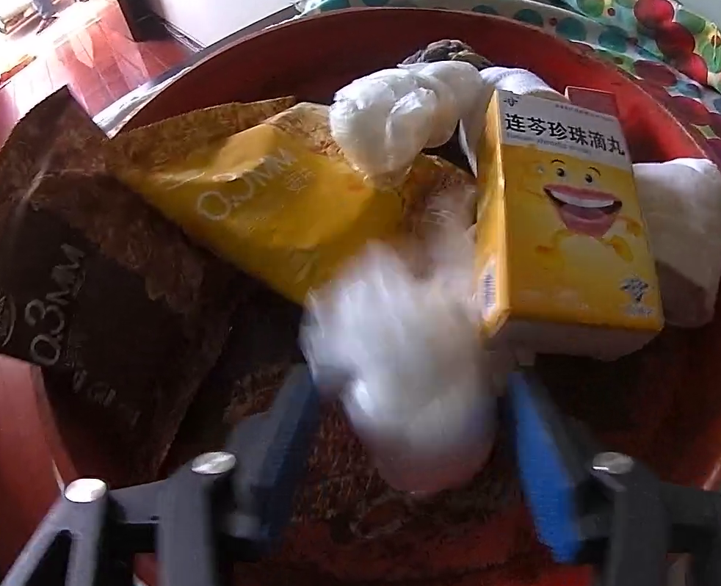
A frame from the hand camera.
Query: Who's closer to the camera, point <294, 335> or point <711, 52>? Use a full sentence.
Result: In this photo, of point <294, 335> and point <711, 52>, the one closer to the camera is point <294, 335>.
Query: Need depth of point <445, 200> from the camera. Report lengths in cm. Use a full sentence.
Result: As far as I can tell, point <445, 200> is 16.8 cm from the camera.
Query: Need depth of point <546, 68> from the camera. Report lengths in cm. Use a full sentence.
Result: Point <546, 68> sits 22.5 cm from the camera.
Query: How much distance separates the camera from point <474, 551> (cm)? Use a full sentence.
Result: Along the camera's viewing axis, point <474, 551> is 13.5 cm out.
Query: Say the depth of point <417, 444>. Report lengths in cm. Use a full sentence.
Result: Looking through the camera, point <417, 444> is about 9.2 cm away.
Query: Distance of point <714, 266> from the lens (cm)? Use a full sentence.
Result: The z-distance from the camera to point <714, 266> is 13.0 cm.
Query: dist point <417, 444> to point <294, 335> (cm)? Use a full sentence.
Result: The distance of point <417, 444> from point <294, 335> is about 10.2 cm.
